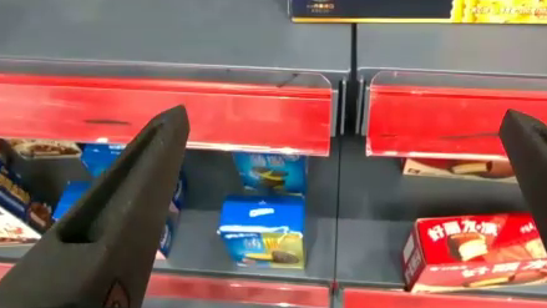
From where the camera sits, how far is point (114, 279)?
81 mm

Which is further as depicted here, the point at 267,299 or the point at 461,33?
the point at 267,299

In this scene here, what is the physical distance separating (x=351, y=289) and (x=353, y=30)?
0.415 meters

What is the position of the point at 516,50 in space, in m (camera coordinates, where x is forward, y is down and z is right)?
(0.207, -0.056, 0.132)

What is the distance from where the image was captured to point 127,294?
8.7cm

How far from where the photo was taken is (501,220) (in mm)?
456

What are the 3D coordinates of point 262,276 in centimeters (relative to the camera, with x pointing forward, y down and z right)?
(57.2, 16.6, -1.4)

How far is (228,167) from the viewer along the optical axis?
649mm

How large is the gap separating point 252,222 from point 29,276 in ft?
1.356

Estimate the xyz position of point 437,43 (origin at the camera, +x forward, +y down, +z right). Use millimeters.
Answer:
(216, -62, 91)

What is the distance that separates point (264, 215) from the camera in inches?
19.06

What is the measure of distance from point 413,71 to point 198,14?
13.1cm

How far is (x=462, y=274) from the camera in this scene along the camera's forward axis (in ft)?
1.534

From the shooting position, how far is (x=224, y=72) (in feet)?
0.736

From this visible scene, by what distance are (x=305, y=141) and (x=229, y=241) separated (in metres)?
0.302

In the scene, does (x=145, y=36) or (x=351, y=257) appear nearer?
(x=145, y=36)

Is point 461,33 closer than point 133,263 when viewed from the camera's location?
No

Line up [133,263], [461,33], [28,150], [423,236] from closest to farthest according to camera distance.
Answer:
1. [133,263]
2. [461,33]
3. [423,236]
4. [28,150]

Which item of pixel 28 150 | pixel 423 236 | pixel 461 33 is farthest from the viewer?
pixel 28 150

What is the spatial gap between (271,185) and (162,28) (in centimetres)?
37.8

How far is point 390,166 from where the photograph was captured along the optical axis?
62.2 cm

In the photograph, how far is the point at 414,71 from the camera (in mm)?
208

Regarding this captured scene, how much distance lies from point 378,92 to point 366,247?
1.334 feet
